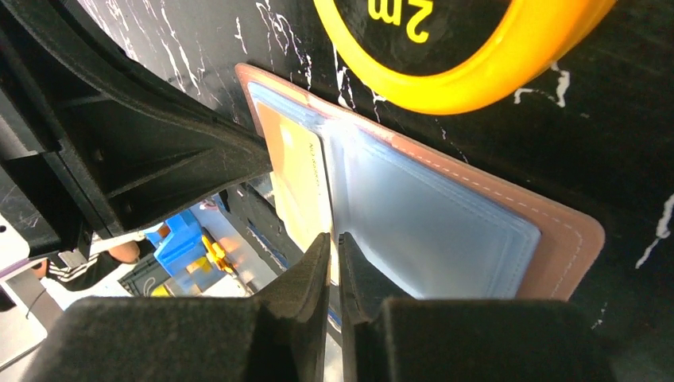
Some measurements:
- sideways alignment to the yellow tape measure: right: 2.8cm
